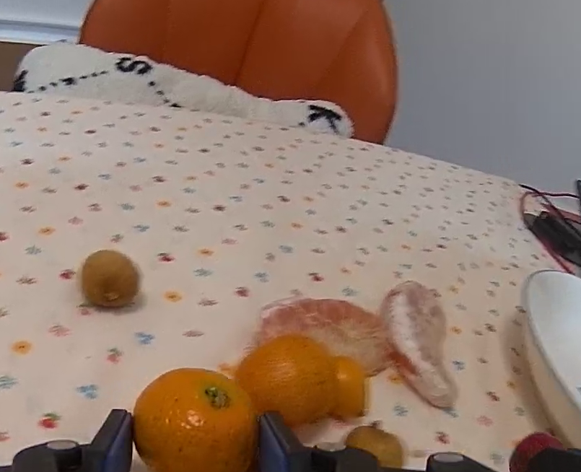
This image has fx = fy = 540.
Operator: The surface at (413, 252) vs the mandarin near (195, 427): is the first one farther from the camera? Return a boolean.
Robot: True
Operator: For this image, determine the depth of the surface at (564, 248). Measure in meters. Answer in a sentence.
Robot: Along the camera's viewing axis, the surface at (564, 248) is 0.527 meters out.
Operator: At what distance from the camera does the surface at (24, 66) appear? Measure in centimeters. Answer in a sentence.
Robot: From the lens, the surface at (24, 66) is about 66.5 centimeters away.
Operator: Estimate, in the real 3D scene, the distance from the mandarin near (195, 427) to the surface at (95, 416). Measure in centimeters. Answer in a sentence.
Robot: The direct distance between the mandarin near (195, 427) and the surface at (95, 416) works out to 6.9 centimeters.
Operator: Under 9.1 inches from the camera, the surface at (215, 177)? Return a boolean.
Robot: False
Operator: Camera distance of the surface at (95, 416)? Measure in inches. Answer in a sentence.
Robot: From the lens, the surface at (95, 416) is about 7.2 inches away.
